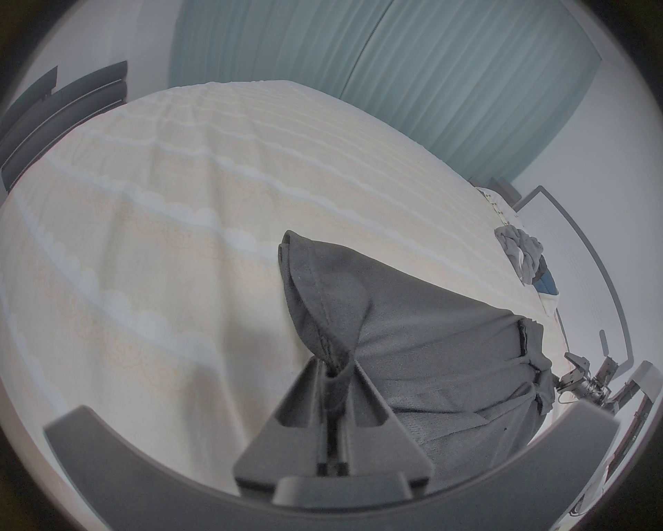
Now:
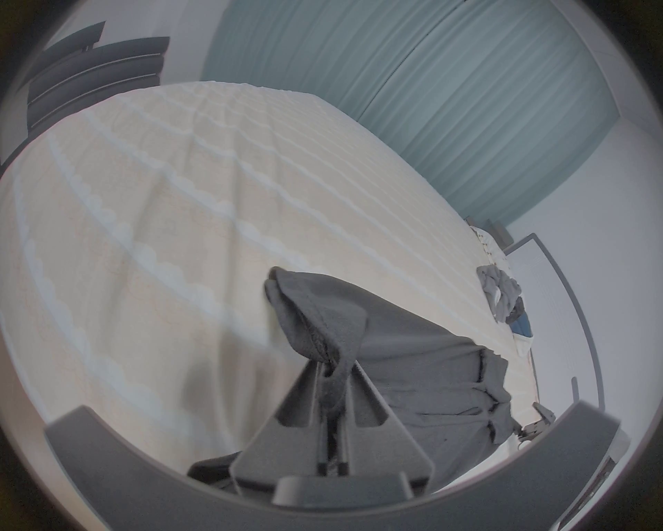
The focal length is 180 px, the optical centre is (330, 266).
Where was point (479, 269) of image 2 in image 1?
[496, 231]
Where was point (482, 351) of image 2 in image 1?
[520, 321]
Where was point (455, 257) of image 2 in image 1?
[473, 223]
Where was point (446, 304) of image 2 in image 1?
[479, 278]
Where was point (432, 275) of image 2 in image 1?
[459, 247]
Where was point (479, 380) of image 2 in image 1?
[522, 353]
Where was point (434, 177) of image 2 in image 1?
[430, 142]
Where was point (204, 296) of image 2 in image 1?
[199, 346]
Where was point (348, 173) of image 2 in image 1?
[346, 149]
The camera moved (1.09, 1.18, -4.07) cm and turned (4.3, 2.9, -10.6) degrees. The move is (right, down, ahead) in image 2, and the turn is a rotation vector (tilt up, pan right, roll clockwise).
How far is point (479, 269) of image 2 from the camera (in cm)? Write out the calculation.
Same point in image 1: (496, 231)
Lens distortion: too large to triangulate
Depth ~ 57.3 cm
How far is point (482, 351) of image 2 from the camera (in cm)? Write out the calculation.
Same point in image 1: (520, 321)
Lens distortion: too large to triangulate
Depth ~ 26.7 cm
